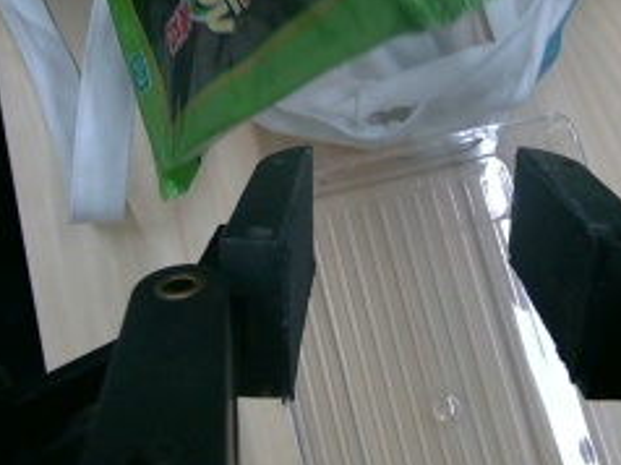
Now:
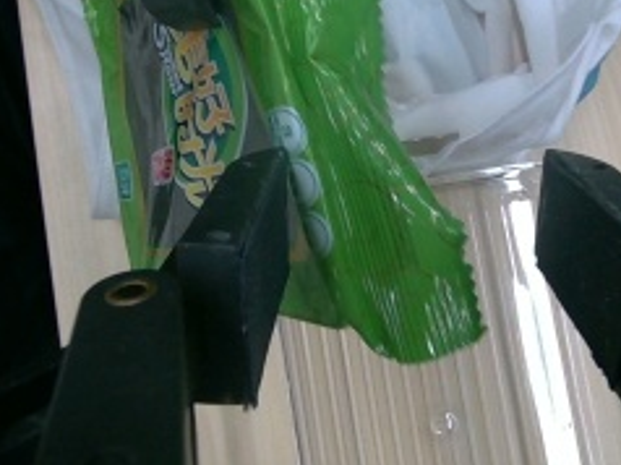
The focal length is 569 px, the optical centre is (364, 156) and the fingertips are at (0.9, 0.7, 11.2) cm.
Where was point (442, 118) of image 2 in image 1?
[410, 88]
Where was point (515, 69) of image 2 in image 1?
[479, 43]
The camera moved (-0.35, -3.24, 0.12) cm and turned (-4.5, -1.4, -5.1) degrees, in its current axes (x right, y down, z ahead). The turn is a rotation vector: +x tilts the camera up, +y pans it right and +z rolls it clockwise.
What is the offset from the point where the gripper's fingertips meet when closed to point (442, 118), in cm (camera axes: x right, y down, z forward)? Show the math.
Match in image 1: (410, 88)
Lens distortion: small
With the camera's turn undone = (410, 88) rotated by (4.5, 1.4, 5.1) degrees = (433, 47)
Disparity in y = 47 − 118 = -71 px
Pixels from centre = 47 − 156 = -109 px
Depth = (focal length × move down − pixels from centre × move ahead) ÷ disparity = (569 × (-3.24) − (-109) × 0.12) ÷ (-71) = (-1843.56 − (-13.08)) ÷ (-71) = -1830.48 ÷ (-71) = 25.8 cm
Right of the camera = (x − centre x) × depth ÷ focal length = (442 − 364) × 25.8 ÷ 569 = 3.5 cm
Down from the camera = (y − centre y) × depth ÷ focal length = (118 − 156) × 25.8 ÷ 569 = -1.7 cm
Offset = (right, down, depth) − fingertips = (3.5, -1.7, 25.8) − (0.9, 0.7, 11.2) = (2.6, -2.4, 14.6) cm
Between the fingers? no
